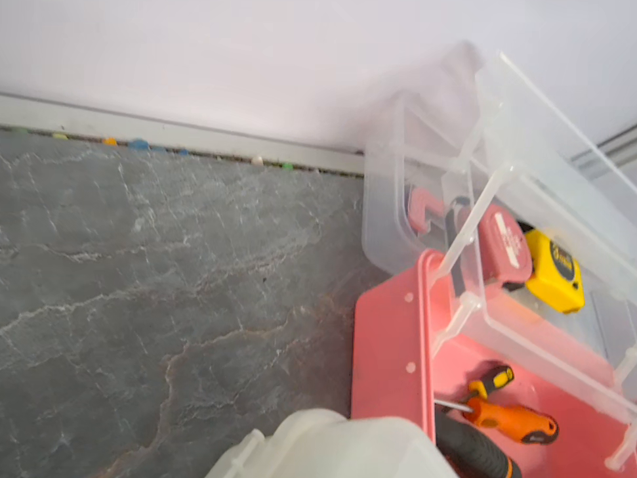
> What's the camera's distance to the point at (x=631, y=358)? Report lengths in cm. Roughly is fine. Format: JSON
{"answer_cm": 42}
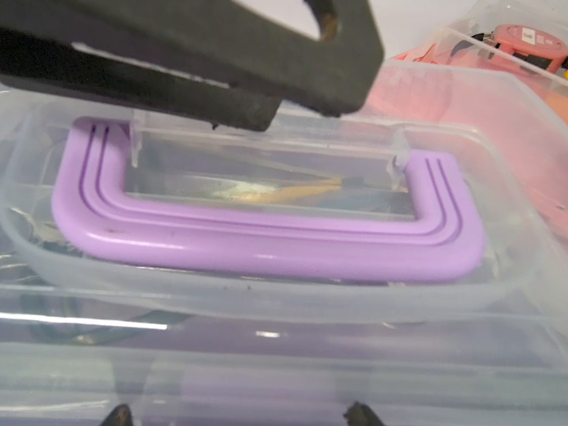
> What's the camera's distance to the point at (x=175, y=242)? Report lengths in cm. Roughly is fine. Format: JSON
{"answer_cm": 9}
